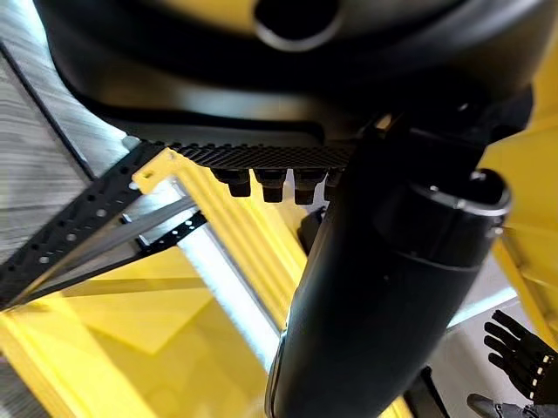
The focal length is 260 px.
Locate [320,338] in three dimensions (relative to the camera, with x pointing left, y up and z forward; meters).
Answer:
(-0.007, -0.029, 0.066)

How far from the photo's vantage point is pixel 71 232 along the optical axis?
12.91 inches

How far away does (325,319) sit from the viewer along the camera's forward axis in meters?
0.063

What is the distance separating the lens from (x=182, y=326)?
56.3 centimetres

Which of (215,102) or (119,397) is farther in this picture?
(119,397)

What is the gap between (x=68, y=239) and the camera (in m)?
0.330

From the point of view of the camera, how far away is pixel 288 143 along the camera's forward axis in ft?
0.198

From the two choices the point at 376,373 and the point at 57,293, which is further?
the point at 57,293

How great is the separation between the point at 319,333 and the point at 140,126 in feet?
0.206

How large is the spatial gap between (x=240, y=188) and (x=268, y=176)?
0.026 meters

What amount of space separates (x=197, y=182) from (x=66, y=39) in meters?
0.269

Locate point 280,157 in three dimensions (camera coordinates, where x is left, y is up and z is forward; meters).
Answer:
(0.003, 0.018, 0.074)

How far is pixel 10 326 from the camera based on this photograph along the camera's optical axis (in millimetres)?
348

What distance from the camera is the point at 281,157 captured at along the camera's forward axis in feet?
0.244

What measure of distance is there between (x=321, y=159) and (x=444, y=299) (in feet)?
0.150

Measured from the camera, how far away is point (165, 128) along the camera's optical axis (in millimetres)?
56

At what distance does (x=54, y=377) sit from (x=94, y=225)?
0.730 feet

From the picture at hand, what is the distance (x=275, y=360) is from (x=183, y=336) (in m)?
0.544

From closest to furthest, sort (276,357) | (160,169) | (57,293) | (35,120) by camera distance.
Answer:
(276,357)
(160,169)
(57,293)
(35,120)

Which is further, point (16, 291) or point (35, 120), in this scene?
point (35, 120)

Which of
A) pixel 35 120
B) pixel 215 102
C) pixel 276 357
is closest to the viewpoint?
pixel 215 102

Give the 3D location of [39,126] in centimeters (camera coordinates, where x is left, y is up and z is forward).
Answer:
(86.4, 32.2, 89.3)

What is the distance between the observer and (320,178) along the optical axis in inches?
5.08
